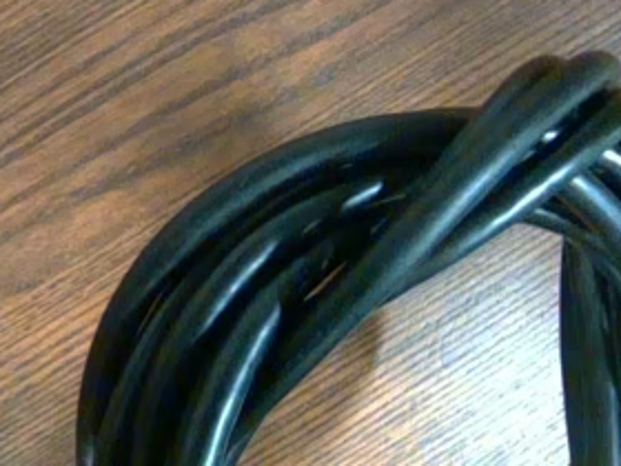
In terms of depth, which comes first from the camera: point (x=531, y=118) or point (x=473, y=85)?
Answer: point (x=531, y=118)
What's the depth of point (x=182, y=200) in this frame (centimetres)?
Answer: 17.7 centimetres
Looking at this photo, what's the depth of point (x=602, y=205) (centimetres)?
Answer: 11.6 centimetres
